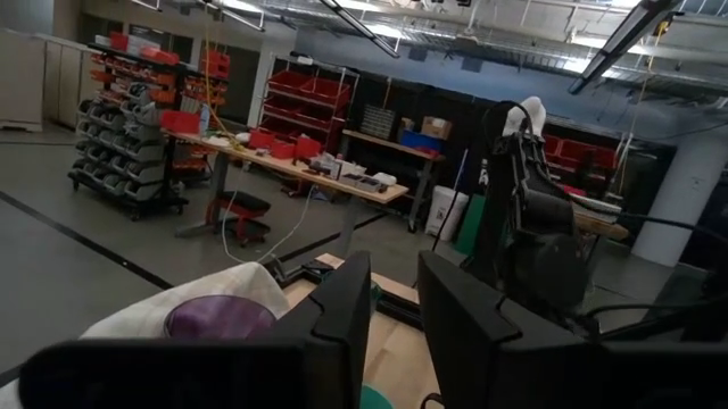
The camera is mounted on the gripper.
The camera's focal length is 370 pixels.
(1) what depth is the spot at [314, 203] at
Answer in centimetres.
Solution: 471.3 centimetres.
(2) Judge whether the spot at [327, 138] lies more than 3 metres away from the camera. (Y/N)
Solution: Y.
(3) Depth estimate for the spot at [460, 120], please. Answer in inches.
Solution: 194.4 inches.
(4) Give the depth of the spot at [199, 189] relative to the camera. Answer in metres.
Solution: 4.015 metres.
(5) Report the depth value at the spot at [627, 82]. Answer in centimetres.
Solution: 474.8 centimetres.
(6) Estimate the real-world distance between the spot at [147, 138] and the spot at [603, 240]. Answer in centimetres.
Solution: 344.2 centimetres.
